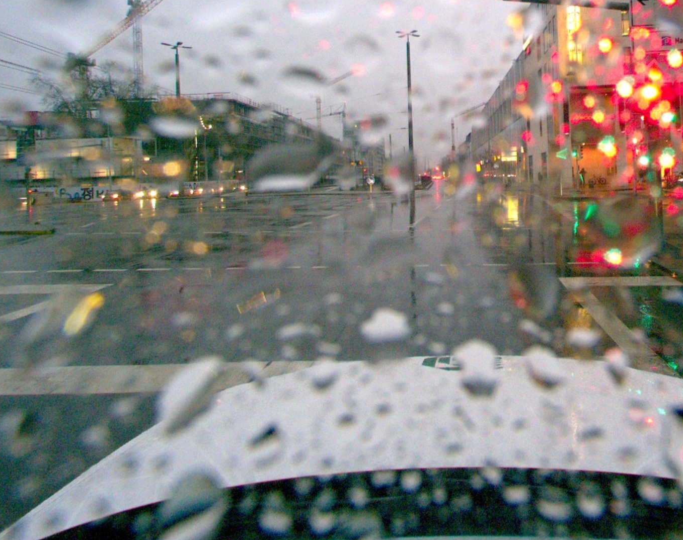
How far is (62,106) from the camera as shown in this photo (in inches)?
3214

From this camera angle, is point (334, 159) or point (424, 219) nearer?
point (424, 219)

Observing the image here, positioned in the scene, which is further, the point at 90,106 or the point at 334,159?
the point at 90,106

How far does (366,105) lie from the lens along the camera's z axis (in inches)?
1500

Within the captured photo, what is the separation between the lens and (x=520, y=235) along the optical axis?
53261 millimetres

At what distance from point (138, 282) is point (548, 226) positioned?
4641 cm

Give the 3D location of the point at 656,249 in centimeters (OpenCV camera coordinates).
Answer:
(572, -25, 799)

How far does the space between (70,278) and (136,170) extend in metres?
76.1

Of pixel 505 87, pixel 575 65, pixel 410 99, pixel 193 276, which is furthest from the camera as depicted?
pixel 505 87

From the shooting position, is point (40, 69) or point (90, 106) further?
point (90, 106)

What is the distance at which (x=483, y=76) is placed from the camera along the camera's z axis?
5072 centimetres

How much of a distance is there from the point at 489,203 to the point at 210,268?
49.5 m

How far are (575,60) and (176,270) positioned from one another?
8.79 m

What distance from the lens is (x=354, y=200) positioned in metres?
39.8

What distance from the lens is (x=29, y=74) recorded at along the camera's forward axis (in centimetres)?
1239

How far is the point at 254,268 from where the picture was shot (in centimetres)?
855

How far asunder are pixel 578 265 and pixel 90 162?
257 feet

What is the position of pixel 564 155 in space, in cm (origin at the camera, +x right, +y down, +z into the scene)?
(2019, -988, 4033)

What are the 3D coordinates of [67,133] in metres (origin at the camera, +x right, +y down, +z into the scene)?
(-43.16, -22.63, 89.20)

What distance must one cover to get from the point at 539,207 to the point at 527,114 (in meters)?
12.5

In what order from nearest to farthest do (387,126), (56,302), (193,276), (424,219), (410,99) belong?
(56,302), (193,276), (424,219), (387,126), (410,99)

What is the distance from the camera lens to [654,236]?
940cm

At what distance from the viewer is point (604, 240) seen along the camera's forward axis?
9.69 m
